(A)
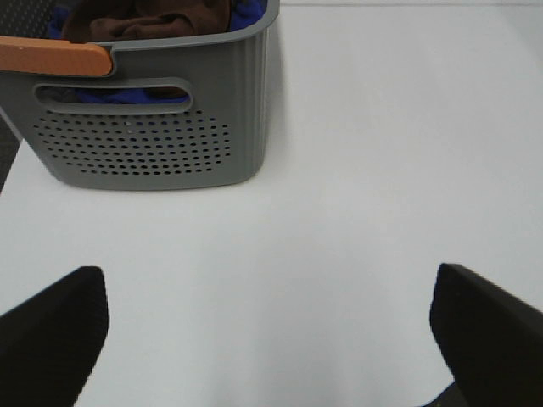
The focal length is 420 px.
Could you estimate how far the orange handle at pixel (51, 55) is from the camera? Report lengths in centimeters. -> 29
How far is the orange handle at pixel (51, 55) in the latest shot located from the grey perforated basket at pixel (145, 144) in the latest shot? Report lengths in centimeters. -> 11
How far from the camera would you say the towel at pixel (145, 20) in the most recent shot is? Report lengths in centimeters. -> 42
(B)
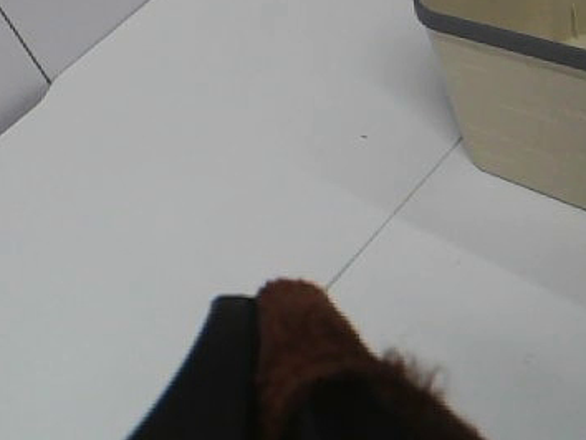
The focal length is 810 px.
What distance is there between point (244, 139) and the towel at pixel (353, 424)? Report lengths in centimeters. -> 89
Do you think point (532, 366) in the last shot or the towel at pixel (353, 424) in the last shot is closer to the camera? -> towel at pixel (353, 424) in the last shot
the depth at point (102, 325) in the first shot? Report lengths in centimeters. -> 12
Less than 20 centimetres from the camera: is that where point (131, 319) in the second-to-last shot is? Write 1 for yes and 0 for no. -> 0
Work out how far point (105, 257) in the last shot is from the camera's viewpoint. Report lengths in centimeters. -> 91
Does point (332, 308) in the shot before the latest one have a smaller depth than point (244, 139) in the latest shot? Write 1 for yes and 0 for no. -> 1
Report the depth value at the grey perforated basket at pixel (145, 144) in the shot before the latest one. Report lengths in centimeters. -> 38
